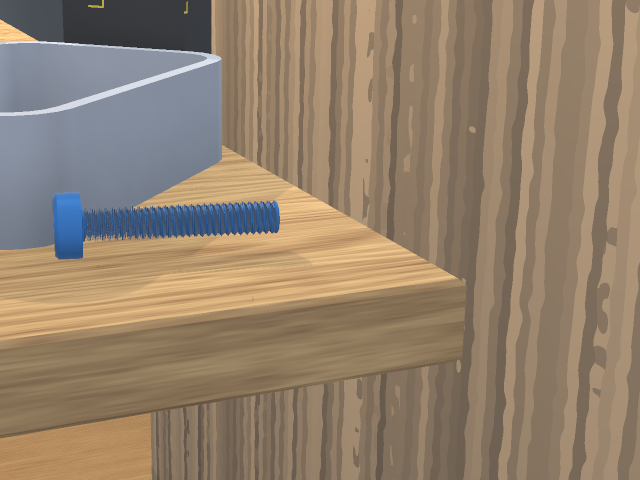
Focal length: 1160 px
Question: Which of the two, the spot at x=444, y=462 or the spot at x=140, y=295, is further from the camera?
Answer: The spot at x=444, y=462 is deeper.

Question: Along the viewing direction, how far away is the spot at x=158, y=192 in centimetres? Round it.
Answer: Estimated at 48 cm.

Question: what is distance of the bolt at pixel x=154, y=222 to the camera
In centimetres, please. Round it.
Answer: Close to 40 cm.

